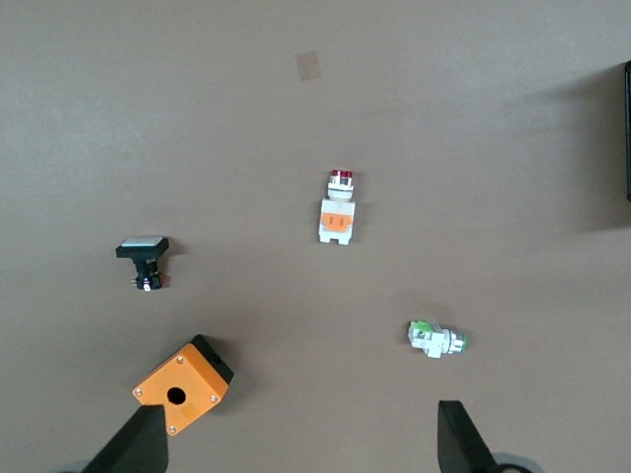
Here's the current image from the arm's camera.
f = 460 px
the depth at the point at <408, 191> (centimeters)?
Approximately 52.7 centimeters.
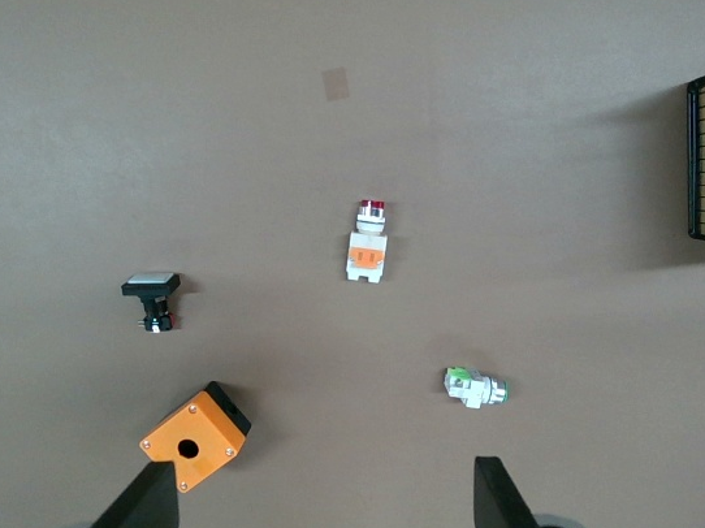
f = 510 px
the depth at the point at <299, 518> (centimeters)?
Approximately 58.6 centimeters.
